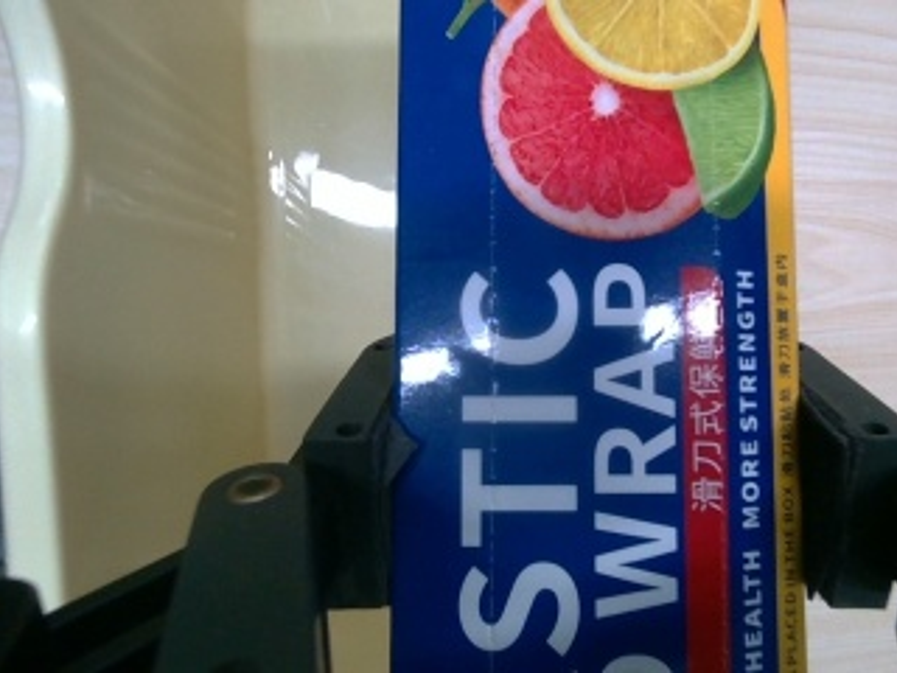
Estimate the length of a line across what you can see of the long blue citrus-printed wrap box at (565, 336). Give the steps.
True span ≈ 5.2 cm
Opposite edges: (399, 336), (794, 336)
Apparent span = 794 - 399 = 395 px
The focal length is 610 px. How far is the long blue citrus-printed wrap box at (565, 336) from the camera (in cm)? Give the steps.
Depth = focal length · true span / apparent span = 610 · 5.2 / 395 = 8.0 cm
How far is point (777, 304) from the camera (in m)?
0.080
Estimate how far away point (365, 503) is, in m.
0.072
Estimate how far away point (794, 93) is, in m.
0.323
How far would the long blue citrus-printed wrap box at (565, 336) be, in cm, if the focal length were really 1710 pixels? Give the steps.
Depth = focal length · true span / apparent span = 1710 · 5.2 / 395 = 22.5 cm
